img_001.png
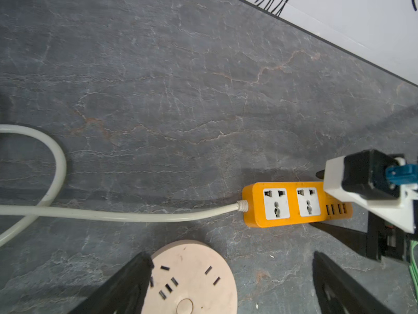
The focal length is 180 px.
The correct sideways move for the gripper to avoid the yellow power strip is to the left.
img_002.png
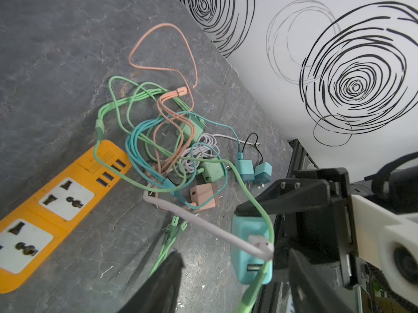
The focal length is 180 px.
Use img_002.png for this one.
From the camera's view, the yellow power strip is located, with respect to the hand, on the left.
